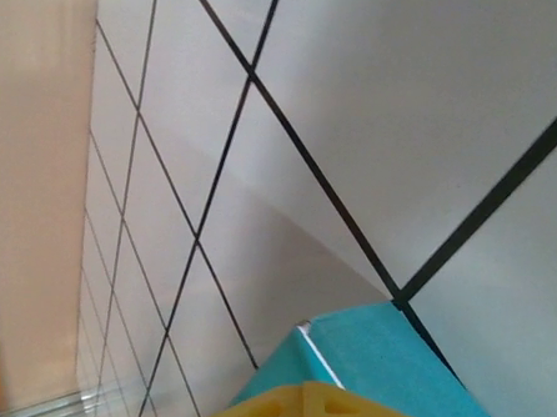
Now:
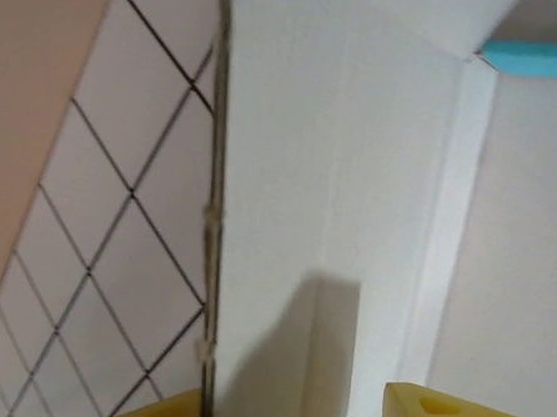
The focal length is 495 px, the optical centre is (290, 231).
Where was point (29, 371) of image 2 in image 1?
[99, 375]
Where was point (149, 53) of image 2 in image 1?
[117, 81]
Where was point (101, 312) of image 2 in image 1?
[122, 328]
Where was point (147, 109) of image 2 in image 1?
[122, 135]
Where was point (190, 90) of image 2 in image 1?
[139, 115]
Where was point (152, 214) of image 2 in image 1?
[134, 236]
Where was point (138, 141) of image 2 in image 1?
[121, 166]
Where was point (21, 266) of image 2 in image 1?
[86, 280]
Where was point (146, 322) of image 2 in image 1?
[142, 341]
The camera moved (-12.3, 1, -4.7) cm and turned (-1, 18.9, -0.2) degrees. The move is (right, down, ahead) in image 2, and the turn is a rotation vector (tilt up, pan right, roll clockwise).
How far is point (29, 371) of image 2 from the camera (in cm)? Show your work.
Same point in image 1: (99, 375)
Lens distortion: small
Corrected for the turn = (99, 375) rotated by (1, -18.9, 0.2) degrees = (-124, 395)
Shift in x = -124 - 29 = -153 px
Pixels from centre = -124 - 290 = -414 px
Depth = (focal length * move right - pixels from centre * move ahead) / shift = (495 * (-12.3) - (-414) * (-4.7)) / (-153) = (-6088.5 - 1945.8) / (-153) = -8034.3 / (-153) = 52.5 cm
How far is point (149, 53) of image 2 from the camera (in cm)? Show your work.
Same point in image 1: (117, 81)
Lens distortion: small
Corrected for the turn = (117, 81) rotated by (1, -18.9, 0.2) degrees = (-100, 39)
Shift in x = -100 - 149 = -249 px
Pixels from centre = -100 - 290 = -390 px
Depth = (focal length * move right - pixels from centre * move ahead) / shift = (495 * (-12.3) - (-390) * (-4.7)) / (-249) = (-6088.5 - 1833) / (-249) = -7921.5 / (-249) = 31.8 cm
